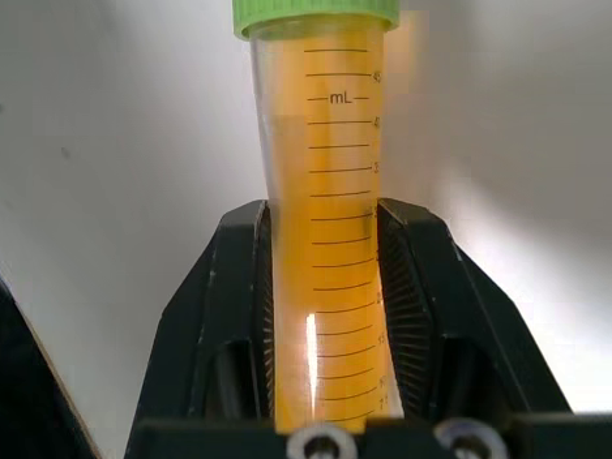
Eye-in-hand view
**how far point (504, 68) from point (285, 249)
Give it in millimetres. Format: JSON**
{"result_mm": 61}

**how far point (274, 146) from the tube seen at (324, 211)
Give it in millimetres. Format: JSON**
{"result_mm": 16}

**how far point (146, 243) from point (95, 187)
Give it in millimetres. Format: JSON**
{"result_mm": 28}

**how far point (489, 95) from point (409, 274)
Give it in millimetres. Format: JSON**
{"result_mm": 53}

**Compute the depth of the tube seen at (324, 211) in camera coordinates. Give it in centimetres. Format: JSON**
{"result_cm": 9.9}

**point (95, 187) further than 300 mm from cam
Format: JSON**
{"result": false}

